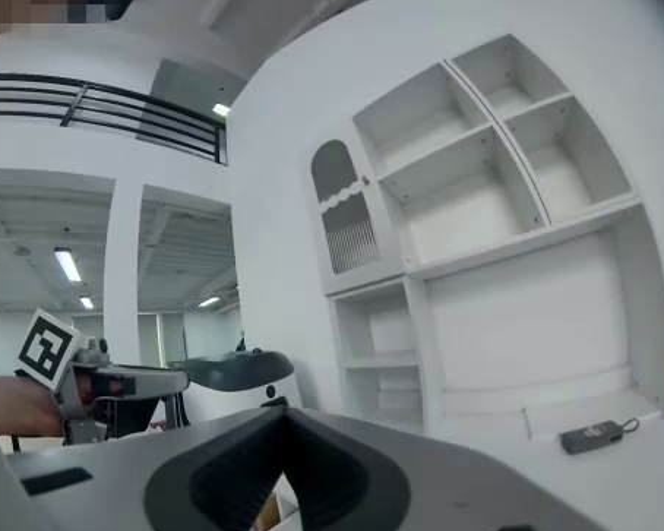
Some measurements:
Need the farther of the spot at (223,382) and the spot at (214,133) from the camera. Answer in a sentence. Comparing the spot at (214,133) and the spot at (223,382), the more distant object is the spot at (214,133).
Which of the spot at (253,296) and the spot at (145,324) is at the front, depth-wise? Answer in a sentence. Measured from the camera, the closer of the spot at (253,296) and the spot at (145,324) is the spot at (253,296).
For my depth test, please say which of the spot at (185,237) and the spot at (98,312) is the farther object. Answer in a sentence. Of the two, the spot at (185,237) and the spot at (98,312), the farther is the spot at (98,312).
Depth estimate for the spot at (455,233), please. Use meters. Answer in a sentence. The depth of the spot at (455,233) is 0.81 meters.
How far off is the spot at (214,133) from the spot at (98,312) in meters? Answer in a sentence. A straight line from the spot at (98,312) to the spot at (214,133) would be 5.82 meters long.
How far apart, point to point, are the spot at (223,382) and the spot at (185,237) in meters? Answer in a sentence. The actual distance between the spot at (223,382) and the spot at (185,237) is close to 2.53 meters.
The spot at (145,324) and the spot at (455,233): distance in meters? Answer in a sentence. The segment joining the spot at (145,324) and the spot at (455,233) has a length of 7.40 meters.
